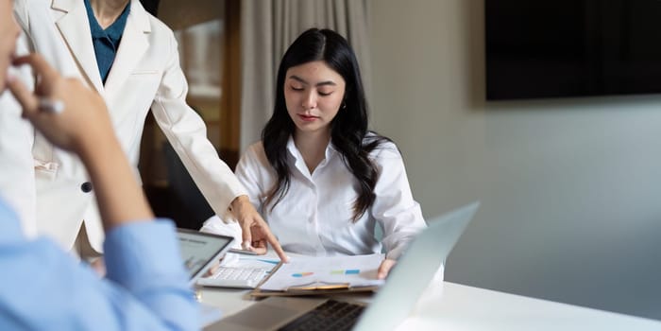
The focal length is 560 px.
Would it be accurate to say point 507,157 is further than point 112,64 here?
Yes

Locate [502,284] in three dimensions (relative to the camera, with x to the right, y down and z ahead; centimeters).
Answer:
(73, 50, 235)

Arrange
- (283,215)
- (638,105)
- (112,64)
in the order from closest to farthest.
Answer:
(112,64) < (283,215) < (638,105)

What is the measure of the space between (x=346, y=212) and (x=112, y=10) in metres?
0.79

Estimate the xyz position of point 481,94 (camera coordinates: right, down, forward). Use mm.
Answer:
(642, -304, 2375)

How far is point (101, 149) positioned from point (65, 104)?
48 millimetres

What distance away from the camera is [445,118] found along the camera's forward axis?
2473 mm

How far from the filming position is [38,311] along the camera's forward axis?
40 centimetres

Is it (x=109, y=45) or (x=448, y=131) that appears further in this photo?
(x=448, y=131)

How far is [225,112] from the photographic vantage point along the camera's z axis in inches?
109

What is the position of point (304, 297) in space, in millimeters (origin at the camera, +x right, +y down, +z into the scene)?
(-44, 224, 949)

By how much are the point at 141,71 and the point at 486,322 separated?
961mm

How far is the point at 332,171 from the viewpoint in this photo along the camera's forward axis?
5.21 feet

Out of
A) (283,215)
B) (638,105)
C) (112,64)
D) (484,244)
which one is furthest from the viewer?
(484,244)

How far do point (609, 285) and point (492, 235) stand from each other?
0.48 metres

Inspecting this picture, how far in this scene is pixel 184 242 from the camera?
34.9 inches

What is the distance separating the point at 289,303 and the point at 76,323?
1.75 feet

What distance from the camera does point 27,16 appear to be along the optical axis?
1.16 metres

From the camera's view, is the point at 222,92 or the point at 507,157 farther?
the point at 222,92

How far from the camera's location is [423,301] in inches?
38.4

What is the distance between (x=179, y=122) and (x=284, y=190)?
0.35 m

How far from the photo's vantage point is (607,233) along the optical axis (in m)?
2.10

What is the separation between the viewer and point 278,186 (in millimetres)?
1598
